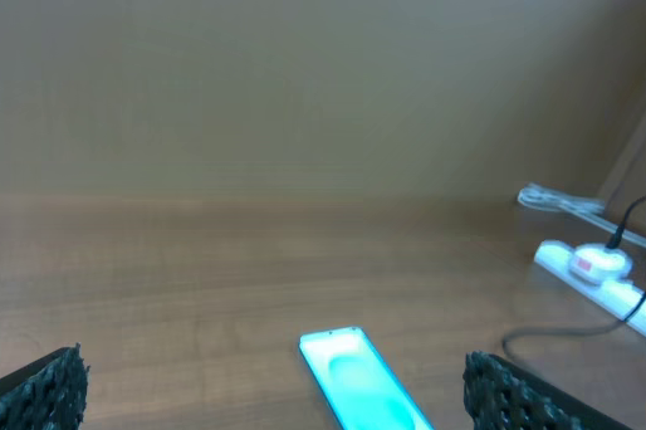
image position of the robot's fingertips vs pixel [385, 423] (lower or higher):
higher
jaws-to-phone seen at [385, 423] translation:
7.9 centimeters right, 20.2 centimeters down and 14.6 centimeters forward
